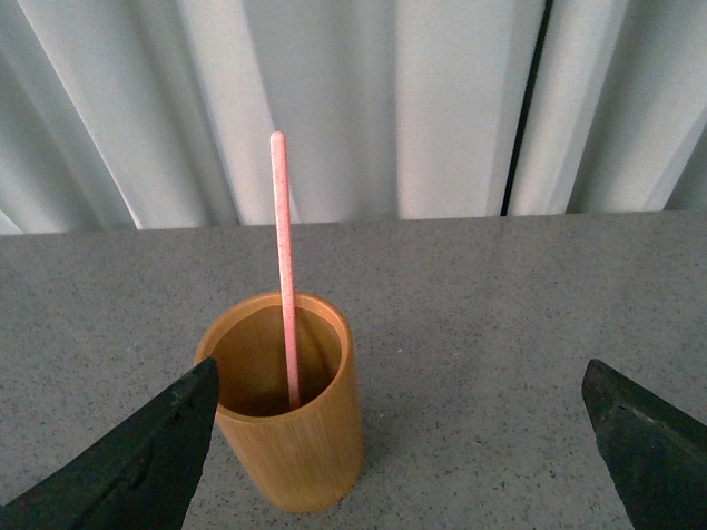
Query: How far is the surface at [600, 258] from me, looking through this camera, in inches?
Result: Looks like 17.7 in.
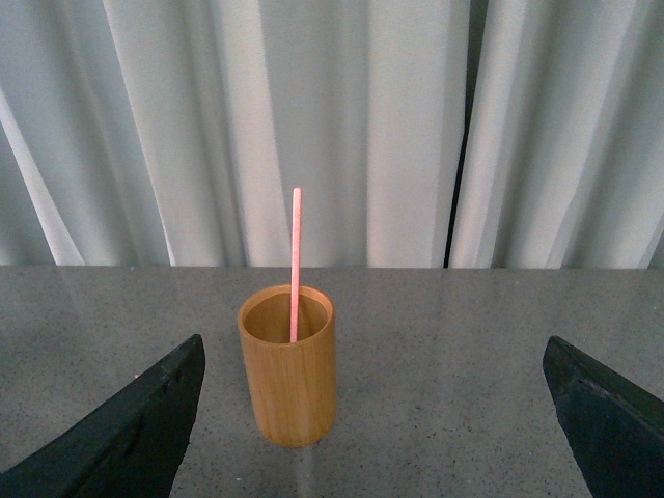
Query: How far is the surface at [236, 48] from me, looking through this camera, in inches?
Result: Looks like 19.3 in.
